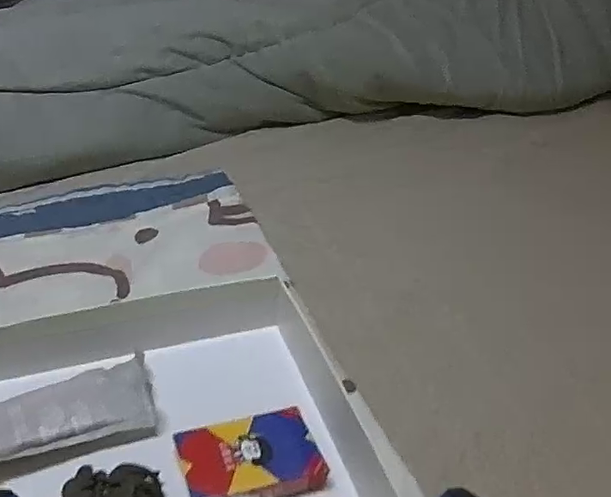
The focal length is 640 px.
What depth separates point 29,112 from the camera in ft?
2.43

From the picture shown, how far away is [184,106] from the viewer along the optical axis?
818 mm

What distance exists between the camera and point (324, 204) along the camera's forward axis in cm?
72.8

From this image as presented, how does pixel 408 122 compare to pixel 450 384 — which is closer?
pixel 450 384

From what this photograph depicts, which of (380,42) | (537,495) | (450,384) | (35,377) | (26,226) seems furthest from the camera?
(380,42)

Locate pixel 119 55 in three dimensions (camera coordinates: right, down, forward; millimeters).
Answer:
(-237, -260, 787)

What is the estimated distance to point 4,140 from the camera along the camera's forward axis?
724 millimetres

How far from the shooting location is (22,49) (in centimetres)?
76.5

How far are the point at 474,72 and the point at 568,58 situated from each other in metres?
0.20

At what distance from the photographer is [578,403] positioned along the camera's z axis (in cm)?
49.0

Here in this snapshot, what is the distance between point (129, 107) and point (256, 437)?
0.53 metres

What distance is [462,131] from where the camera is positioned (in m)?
0.93

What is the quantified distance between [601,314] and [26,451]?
1.752 ft

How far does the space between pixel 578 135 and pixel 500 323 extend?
53.7cm

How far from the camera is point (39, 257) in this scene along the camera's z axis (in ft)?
1.91

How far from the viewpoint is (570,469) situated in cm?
43.2

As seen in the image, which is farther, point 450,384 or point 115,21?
point 115,21

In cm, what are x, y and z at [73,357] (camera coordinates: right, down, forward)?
(-18.5, 8.5, 47.8)

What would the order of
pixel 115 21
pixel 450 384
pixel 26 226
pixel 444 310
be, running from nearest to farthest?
pixel 450 384 < pixel 444 310 < pixel 26 226 < pixel 115 21

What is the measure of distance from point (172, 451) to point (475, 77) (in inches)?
29.81

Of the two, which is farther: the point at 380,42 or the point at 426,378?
the point at 380,42

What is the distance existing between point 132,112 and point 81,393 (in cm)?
45.8

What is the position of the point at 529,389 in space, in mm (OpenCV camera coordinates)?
(191, 113, 502)
